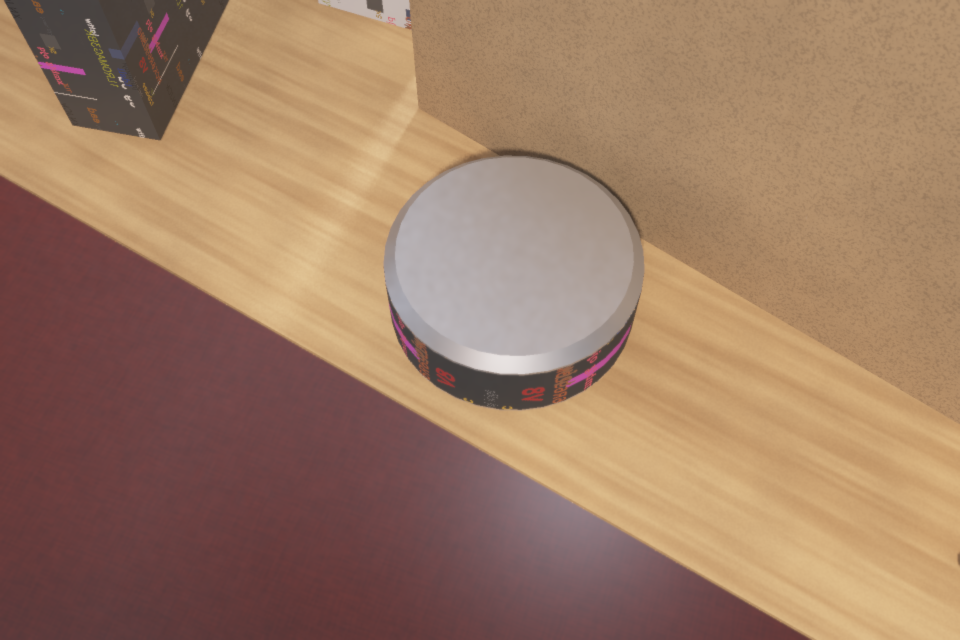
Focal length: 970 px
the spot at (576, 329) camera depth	299mm
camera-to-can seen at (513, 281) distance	308mm
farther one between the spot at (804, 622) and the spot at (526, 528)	the spot at (526, 528)
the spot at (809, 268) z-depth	311mm
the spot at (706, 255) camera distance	341mm
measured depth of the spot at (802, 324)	335mm
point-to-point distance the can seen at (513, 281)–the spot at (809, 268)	95mm
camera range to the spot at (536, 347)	296mm
